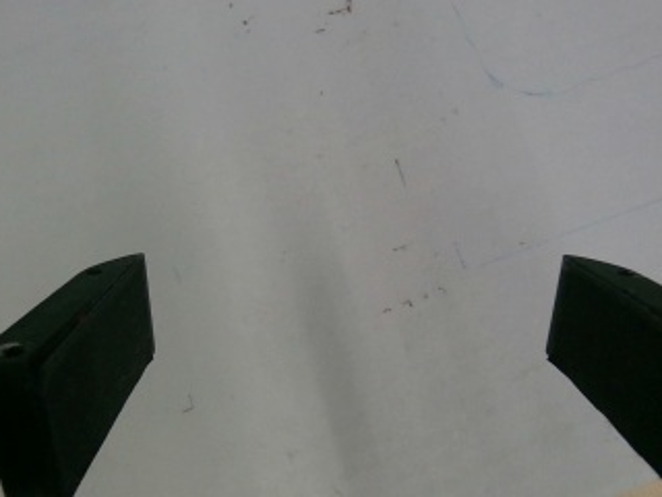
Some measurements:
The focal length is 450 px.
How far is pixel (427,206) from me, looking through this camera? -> about 232mm
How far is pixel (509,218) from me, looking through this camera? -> about 234mm
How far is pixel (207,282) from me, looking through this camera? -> about 220mm
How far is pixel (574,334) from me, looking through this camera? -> about 94mm
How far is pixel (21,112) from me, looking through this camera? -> about 227mm
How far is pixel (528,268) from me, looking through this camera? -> about 231mm
